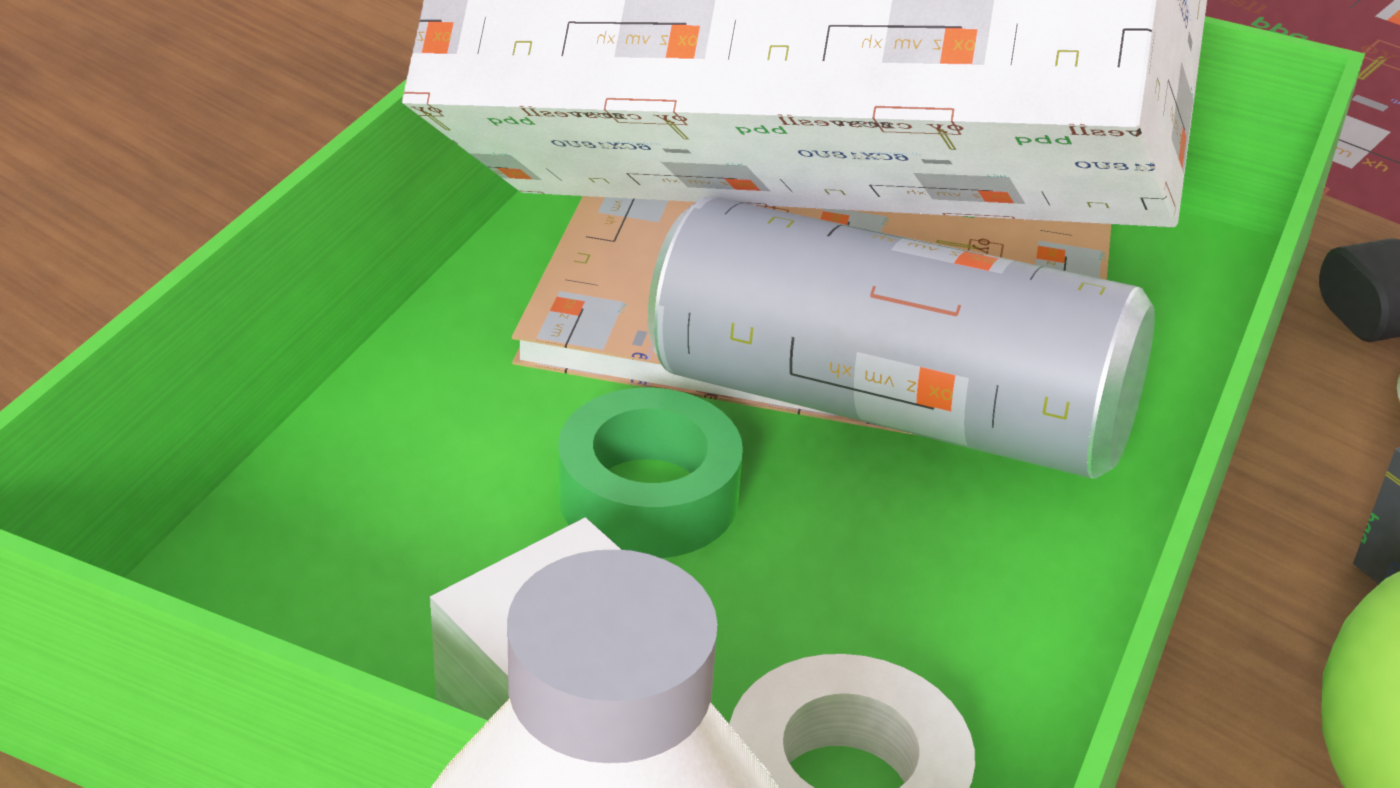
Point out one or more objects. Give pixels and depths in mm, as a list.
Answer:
- can [903,333]: 495 mm

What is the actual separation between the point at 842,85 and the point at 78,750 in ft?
0.794

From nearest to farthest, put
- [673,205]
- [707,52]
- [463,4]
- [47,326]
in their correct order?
[707,52]
[463,4]
[47,326]
[673,205]

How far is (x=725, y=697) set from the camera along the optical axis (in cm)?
46.9

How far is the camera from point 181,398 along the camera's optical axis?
0.491 metres

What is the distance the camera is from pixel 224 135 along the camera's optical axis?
0.672 metres

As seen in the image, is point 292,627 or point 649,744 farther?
point 292,627

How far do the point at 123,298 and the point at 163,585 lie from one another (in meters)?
0.137

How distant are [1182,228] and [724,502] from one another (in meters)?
0.232

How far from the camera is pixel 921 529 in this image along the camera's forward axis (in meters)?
0.521

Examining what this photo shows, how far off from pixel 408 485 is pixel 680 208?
15.3cm

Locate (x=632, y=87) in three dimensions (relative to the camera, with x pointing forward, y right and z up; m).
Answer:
(0.483, -0.018, 0.080)

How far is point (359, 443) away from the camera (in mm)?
539

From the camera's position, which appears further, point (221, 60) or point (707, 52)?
point (221, 60)

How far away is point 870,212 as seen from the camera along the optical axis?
24.73 inches

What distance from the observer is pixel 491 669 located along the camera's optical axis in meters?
0.417

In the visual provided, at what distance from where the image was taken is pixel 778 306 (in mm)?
507

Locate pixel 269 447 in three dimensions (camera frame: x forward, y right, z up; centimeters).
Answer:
(53.5, -12.4, -1.5)
